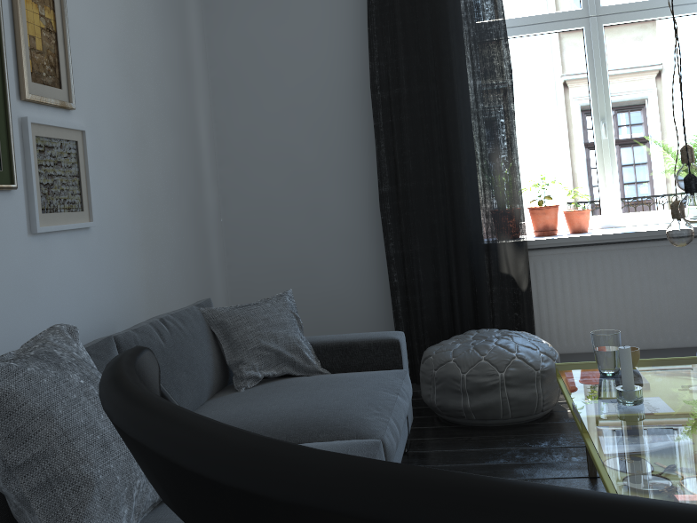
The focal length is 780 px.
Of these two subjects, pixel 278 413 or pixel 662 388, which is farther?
pixel 662 388

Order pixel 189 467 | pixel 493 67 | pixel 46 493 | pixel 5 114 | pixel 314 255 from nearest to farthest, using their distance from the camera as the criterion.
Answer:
pixel 189 467
pixel 46 493
pixel 5 114
pixel 493 67
pixel 314 255

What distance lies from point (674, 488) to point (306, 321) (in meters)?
5.93

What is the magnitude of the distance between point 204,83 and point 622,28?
8.43 feet

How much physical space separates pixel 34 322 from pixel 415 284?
7.40ft

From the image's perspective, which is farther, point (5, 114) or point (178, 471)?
point (5, 114)

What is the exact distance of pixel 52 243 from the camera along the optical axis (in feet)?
9.21

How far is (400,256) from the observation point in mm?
4455

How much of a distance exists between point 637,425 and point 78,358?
796cm

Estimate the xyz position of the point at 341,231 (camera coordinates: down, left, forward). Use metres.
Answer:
(-0.18, 0.04, 4.63)

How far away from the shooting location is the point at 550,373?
11.9ft

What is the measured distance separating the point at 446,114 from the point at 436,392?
1.56 m

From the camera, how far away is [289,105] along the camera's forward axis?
4608 millimetres

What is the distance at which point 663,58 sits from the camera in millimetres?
4720

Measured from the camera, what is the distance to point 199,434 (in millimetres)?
260

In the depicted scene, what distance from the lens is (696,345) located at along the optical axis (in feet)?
14.4

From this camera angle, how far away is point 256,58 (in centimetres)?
461

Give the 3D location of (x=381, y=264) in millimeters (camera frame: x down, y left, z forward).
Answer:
(13, -191, 4609)

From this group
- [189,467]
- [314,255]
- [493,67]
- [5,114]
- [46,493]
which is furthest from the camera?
[314,255]

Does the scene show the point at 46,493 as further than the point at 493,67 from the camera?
No

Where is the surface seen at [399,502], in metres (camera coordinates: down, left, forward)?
(0.06, -0.01, 0.20)

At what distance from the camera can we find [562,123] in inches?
191

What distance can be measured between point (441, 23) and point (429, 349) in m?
1.81
